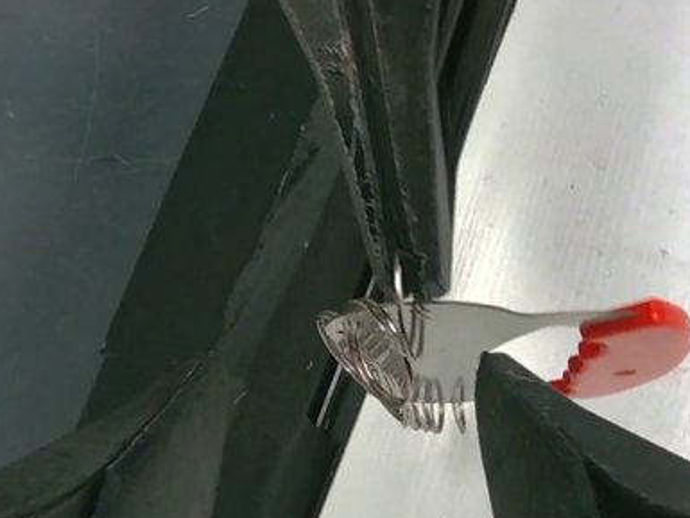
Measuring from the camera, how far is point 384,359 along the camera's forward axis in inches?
5.78

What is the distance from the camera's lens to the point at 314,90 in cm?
39.8

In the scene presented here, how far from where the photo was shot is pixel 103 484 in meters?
0.080

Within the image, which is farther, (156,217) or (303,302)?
(156,217)

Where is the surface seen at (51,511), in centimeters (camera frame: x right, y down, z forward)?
(-2.9, 2.5, 6.9)

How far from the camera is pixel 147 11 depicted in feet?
1.508

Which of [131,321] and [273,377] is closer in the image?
[273,377]

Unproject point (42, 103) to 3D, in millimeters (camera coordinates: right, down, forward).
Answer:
(-200, -103, 472)

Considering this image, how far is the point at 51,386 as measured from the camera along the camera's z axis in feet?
1.337

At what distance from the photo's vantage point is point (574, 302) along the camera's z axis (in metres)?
0.318

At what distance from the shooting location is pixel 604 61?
0.344 m

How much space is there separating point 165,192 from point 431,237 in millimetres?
319

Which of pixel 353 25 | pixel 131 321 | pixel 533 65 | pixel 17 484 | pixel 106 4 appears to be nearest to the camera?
pixel 17 484

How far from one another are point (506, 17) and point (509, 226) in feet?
0.628

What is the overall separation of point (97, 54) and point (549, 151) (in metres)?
0.299

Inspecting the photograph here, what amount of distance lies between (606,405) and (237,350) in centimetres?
18.4

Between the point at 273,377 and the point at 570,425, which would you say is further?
the point at 273,377

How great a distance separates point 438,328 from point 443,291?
14mm

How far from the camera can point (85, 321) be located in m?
0.411

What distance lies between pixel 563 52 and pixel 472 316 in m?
0.254

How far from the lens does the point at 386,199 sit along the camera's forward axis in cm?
12.1

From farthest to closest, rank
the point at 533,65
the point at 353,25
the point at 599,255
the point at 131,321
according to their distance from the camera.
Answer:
1. the point at 131,321
2. the point at 533,65
3. the point at 599,255
4. the point at 353,25

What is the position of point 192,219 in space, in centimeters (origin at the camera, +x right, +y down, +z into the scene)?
(-8.6, -2.2, 40.3)
